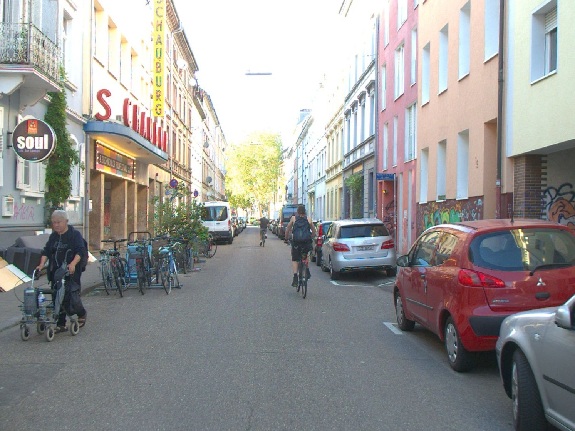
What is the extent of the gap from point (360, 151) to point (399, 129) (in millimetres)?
9506

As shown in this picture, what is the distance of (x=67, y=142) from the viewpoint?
1746cm

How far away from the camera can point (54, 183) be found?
1715 centimetres

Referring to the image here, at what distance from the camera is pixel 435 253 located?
7.67 m

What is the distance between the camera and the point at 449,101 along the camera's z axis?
62.4 feet

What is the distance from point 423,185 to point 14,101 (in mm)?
13596

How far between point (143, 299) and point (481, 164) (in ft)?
30.6

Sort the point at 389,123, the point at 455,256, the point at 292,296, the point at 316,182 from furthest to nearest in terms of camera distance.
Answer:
the point at 316,182, the point at 389,123, the point at 292,296, the point at 455,256

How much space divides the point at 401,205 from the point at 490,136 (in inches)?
398

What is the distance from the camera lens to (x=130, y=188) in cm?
2947

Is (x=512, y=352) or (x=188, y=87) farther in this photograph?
(x=188, y=87)

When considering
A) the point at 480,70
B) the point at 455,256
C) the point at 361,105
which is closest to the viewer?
the point at 455,256

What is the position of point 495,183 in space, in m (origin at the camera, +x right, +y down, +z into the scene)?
(5.20, -0.76, 15.76)

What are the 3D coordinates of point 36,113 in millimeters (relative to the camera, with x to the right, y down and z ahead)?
(-6683, -2582, 16337)

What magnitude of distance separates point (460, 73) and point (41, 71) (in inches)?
446

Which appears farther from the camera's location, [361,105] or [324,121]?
[324,121]

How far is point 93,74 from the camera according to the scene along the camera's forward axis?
70.4ft

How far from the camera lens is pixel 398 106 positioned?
26438mm

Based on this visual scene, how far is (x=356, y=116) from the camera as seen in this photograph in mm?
38449

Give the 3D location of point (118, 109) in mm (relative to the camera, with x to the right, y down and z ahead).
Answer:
(-6957, -4157, 25467)

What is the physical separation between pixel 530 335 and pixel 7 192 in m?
13.1

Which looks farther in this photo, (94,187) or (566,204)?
(94,187)

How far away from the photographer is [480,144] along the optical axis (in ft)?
53.5
